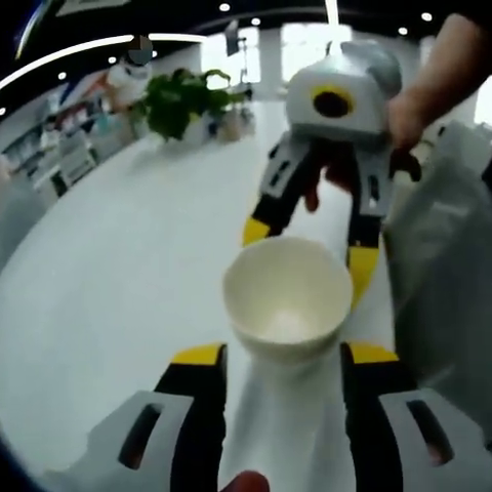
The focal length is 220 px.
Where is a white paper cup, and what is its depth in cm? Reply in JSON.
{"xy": [287, 286], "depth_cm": 13.4}
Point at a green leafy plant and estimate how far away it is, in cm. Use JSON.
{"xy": [177, 97], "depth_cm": 46.6}
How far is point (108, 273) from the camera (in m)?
0.277
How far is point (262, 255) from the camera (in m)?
0.136
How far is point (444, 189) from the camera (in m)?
0.217
